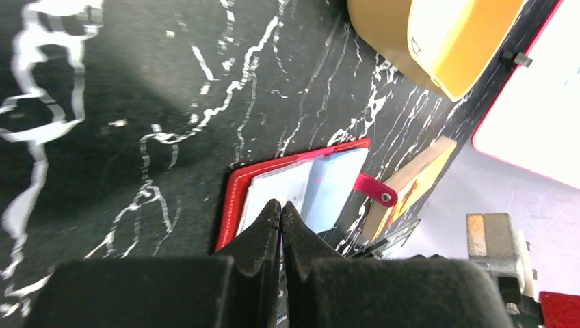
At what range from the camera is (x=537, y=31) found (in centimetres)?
42.8

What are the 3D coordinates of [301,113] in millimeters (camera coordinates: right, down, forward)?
(11, -34, 189)

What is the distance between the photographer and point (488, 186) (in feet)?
2.078

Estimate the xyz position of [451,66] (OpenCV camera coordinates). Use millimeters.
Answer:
(151, -91, 265)

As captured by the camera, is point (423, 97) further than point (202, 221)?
Yes

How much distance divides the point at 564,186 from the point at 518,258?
573 millimetres

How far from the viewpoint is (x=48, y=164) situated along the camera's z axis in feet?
0.345

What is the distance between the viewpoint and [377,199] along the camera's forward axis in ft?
1.014

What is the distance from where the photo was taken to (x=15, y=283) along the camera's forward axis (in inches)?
4.75

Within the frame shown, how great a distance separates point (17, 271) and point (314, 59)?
0.561ft

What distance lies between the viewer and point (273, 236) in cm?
9.5

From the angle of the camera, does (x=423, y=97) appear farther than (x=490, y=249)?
Yes

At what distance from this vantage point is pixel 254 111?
16.0cm

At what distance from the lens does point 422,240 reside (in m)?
0.752

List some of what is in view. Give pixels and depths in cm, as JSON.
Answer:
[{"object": "holder", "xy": [236, 191], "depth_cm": 17.6}]

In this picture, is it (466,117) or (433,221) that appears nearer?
(466,117)

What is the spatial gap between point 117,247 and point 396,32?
0.173 m

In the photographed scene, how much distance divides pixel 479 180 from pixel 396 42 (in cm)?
62.7
